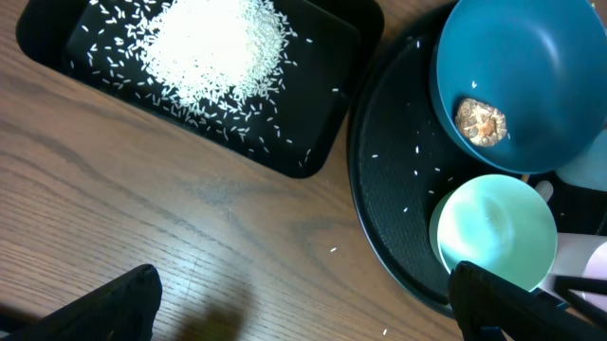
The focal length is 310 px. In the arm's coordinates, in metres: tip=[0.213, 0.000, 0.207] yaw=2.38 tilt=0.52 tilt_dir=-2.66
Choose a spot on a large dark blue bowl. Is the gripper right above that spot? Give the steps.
Large dark blue bowl: at (524, 46)
Where the gripper would land: (265, 210)
Error right in the picture ≈ 0.287 m
Error up in the picture ≈ 0.186 m
Picture right, in the arm's axes = (cos(yaw), sin(yaw)) = (cos(2.38), sin(2.38)) = (-0.724, 0.690)
Picture up, in the arm's axes = (-sin(yaw), cos(yaw)) = (-0.690, -0.724)
Move = error right · picture right + error up · picture up = 0.287 · (-0.724, 0.690) + 0.186 · (-0.690, -0.724) = (-0.336, 0.063) m
Goal = tip + move = (0.213, 0.000) + (-0.336, 0.063) = (-0.123, 0.063) m
Distance to move = √((-0.336)² + 0.063²) = 0.342 m
Lined up (within 0.02 m)? 0.342 ≥ 0.02, so no
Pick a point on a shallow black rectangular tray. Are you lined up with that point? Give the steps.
Shallow black rectangular tray: at (340, 23)
Where the gripper would land: (265, 210)
Error right in the picture ≈ 0.074 m
Error up in the picture ≈ 0.196 m
Picture right, in the arm's axes = (cos(yaw), sin(yaw)) = (cos(2.38), sin(2.38)) = (-0.724, 0.690)
Picture up, in the arm's axes = (-sin(yaw), cos(yaw)) = (-0.690, -0.724)
Move = error right · picture right + error up · picture up = 0.074 · (-0.724, 0.690) + 0.196 · (-0.690, -0.724) = (-0.189, -0.091) m
Goal = tip + move = (0.213, 0.000) + (-0.189, -0.091) = (0.024, -0.091) m
Distance to move = √((-0.189)² + (-0.091)²) = 0.210 m
Lined up (within 0.02 m)? 0.210 ≥ 0.02, so no
